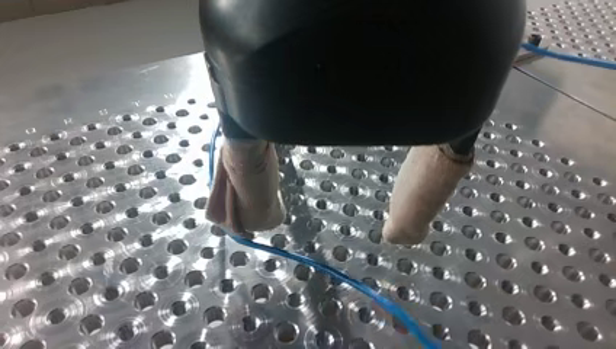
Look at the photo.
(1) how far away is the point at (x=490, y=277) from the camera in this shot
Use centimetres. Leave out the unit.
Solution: 19.0
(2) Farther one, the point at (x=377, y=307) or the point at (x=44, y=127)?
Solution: point at (x=44, y=127)
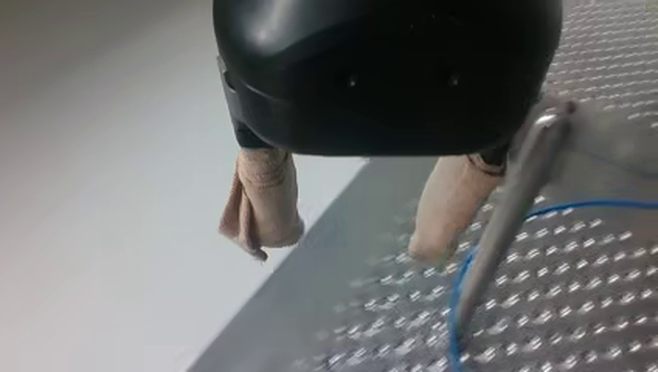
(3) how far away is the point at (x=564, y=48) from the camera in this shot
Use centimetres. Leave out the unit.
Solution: 48.1
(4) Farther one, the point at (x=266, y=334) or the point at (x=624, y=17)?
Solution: point at (x=624, y=17)
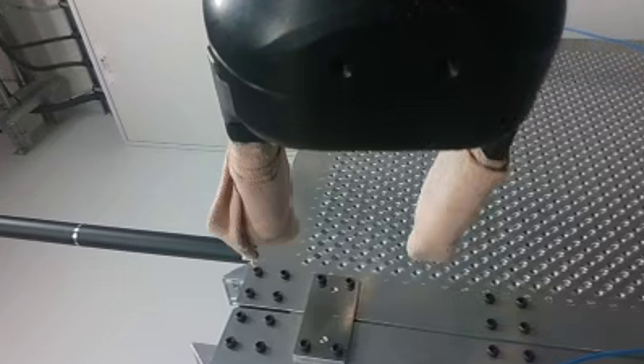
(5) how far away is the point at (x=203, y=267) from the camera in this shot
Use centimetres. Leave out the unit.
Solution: 154.1
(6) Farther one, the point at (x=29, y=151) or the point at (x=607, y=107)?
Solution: point at (x=29, y=151)
